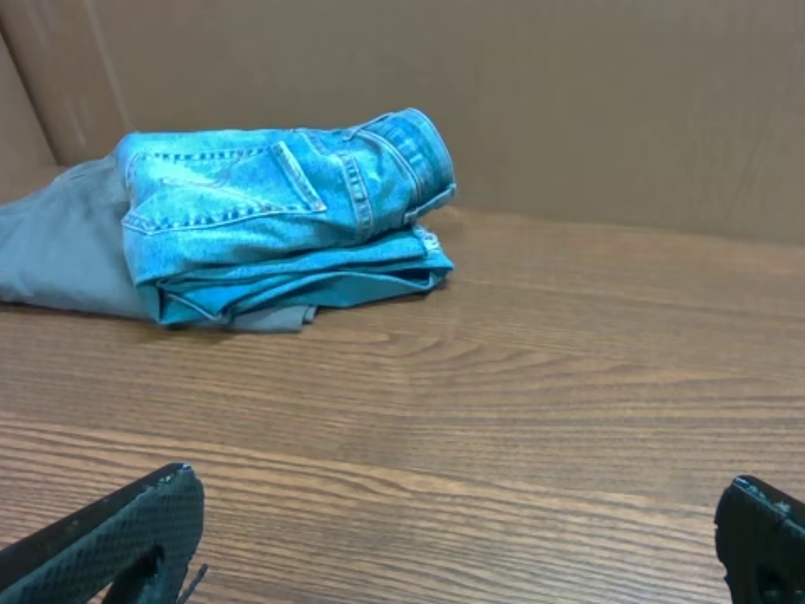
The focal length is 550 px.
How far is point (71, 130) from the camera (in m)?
0.617
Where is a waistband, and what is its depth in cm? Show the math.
Pixel: (405, 126)
Edges: (378, 118), (453, 183)
Size in the image = √((453 − 378)² + (183 − 118)²) = 99 px
Actual size ≈ 8.0 cm
Distance from the camera = focal length × actual size ÷ size in the image = 550 × 8.0 ÷ 99 = 44.4 cm
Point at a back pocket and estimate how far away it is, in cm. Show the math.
Pixel: (212, 187)
Edges: (132, 194), (307, 179)
Size in the image = √((307 − 132)² + (194 − 179)²) = 176 px
Actual size ≈ 12.6 cm
Distance from the camera = focal length × actual size ÷ size in the image = 550 × 12.6 ÷ 176 = 39.4 cm
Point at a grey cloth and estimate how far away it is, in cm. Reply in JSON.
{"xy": [29, 252], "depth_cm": 40.1}
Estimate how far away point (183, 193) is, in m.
0.388
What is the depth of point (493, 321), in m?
0.431
